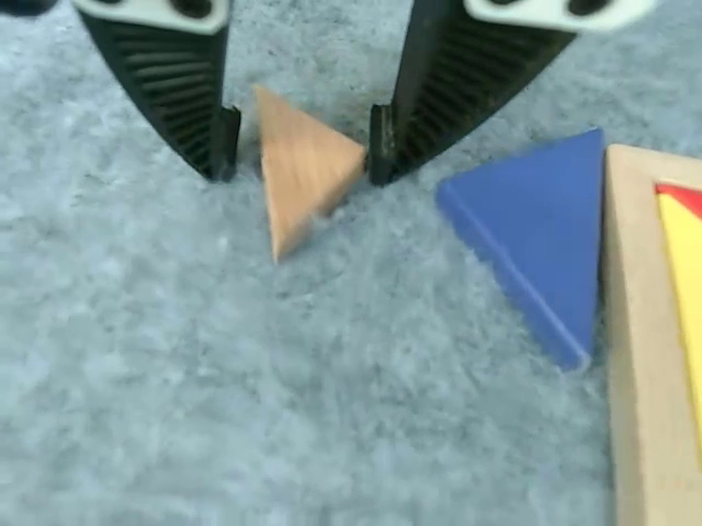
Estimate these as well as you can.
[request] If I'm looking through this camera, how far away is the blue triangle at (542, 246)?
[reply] About 10.2 centimetres.
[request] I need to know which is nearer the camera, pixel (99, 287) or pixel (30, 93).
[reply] Pixel (99, 287).
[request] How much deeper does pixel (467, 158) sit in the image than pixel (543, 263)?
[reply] About 2.6 centimetres.
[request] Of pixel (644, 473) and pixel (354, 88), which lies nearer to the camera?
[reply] Pixel (644, 473).
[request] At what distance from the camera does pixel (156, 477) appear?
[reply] About 8.1 centimetres.
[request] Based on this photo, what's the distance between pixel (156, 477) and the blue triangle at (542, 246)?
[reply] About 8.4 centimetres.
